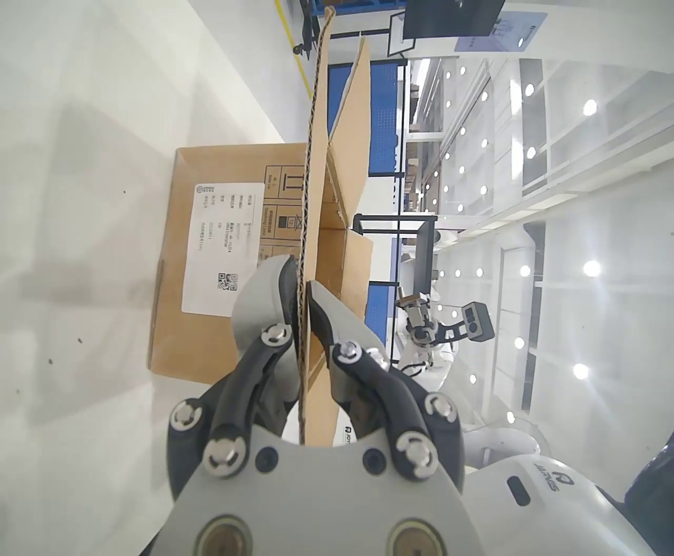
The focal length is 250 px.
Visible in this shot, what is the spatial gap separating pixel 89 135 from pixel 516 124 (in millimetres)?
6360

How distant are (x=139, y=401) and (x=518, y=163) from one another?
20.921 feet

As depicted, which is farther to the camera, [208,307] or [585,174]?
[585,174]

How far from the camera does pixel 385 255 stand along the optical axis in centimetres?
326.6

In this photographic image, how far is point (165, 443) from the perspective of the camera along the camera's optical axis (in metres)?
0.27

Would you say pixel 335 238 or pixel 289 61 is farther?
pixel 289 61

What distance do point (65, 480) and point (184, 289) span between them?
6.78 inches

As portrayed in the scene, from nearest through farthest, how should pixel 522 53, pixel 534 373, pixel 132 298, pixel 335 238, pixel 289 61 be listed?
pixel 132 298
pixel 335 238
pixel 289 61
pixel 522 53
pixel 534 373

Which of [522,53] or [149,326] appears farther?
[522,53]

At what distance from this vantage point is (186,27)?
9.78 inches

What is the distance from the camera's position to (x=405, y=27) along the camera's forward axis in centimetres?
213.3

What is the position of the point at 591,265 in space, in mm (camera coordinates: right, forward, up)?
(4952, 4314, 312)

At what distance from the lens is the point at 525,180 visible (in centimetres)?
464.1

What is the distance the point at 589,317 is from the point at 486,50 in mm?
4712

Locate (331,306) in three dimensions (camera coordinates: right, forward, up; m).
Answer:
(0.004, 0.108, -0.010)

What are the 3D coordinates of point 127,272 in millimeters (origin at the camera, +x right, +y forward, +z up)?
(-171, 215, 8)

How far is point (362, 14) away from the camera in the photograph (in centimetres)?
251.9

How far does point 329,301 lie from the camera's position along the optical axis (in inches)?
4.36

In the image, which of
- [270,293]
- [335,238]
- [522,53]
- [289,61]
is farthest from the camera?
[522,53]

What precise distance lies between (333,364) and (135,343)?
9.03 inches

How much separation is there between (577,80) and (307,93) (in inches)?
177.86

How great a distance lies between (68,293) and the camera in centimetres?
17.1

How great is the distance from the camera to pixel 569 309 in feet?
15.24
